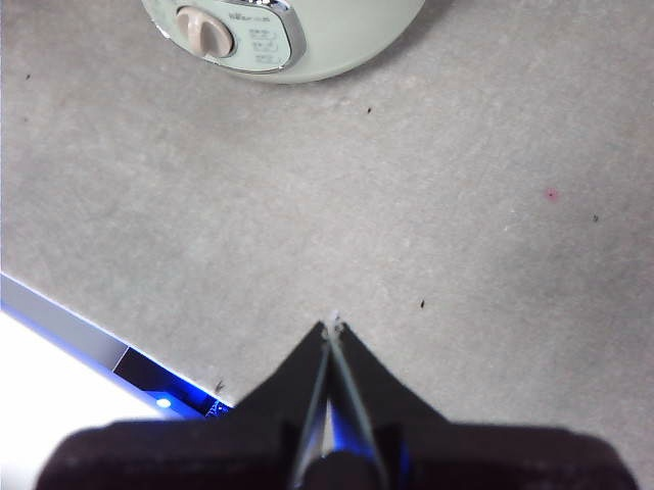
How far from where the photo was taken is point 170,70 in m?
0.400

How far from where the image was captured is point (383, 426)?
7.2 cm

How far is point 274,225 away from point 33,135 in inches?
8.78

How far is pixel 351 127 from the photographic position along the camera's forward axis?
380mm

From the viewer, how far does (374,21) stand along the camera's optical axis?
0.328 metres

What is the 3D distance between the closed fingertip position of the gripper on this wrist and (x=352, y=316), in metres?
0.215

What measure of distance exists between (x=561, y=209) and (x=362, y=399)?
322 mm

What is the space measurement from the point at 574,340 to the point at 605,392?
4.0 cm

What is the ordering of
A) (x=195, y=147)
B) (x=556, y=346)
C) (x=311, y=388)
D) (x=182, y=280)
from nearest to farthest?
(x=311, y=388) < (x=556, y=346) < (x=182, y=280) < (x=195, y=147)

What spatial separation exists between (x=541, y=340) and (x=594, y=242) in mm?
85

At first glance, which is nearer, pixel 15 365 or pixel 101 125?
pixel 15 365

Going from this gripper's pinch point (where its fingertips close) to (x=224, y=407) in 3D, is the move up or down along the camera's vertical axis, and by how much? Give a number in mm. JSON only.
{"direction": "down", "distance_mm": 95}

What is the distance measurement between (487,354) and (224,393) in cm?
19.4

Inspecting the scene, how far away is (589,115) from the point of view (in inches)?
14.57

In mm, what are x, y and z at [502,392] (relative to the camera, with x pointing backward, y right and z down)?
(-328, 119, 106)

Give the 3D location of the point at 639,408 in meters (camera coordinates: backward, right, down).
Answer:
(-0.321, 0.211, 0.115)

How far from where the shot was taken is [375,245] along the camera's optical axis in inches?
14.07

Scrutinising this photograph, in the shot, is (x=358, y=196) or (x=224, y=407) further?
(x=358, y=196)

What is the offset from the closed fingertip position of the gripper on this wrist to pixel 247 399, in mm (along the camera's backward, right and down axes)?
(47, -16, 3)

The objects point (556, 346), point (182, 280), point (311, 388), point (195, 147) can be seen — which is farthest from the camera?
point (195, 147)

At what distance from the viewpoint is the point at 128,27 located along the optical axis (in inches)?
16.17

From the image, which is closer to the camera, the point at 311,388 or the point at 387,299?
the point at 311,388

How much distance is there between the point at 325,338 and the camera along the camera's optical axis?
115 mm

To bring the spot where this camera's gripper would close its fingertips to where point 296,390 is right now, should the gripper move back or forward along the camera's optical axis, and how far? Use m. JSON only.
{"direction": "back", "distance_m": 0.045}

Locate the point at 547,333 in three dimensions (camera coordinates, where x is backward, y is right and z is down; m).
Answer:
(-0.335, 0.153, 0.065)

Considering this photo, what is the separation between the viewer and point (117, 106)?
1.294 ft

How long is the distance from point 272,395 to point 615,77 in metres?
0.410
